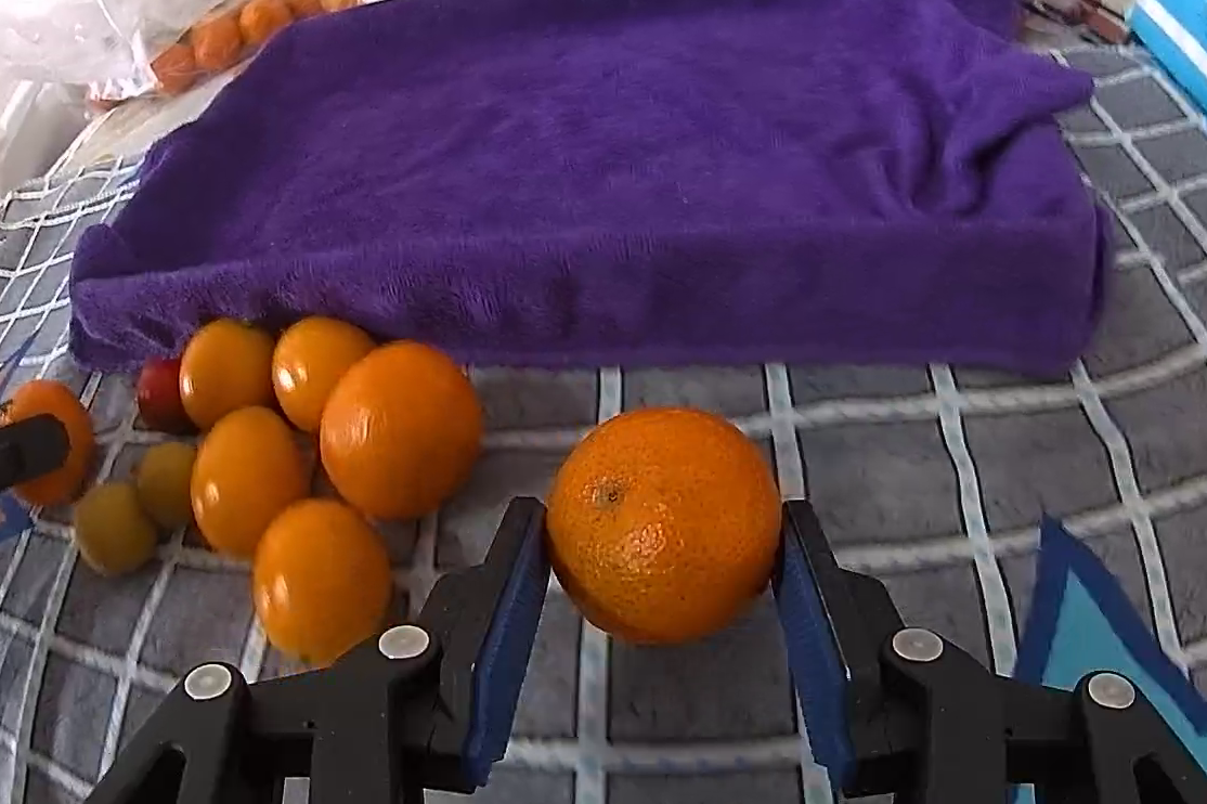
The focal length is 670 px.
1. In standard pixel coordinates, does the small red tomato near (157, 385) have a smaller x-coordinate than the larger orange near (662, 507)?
yes
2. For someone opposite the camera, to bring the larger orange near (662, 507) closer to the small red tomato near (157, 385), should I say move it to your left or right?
right
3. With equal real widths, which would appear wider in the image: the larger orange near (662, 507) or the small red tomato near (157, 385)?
the larger orange
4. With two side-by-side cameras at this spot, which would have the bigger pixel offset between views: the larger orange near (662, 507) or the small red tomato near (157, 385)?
the larger orange
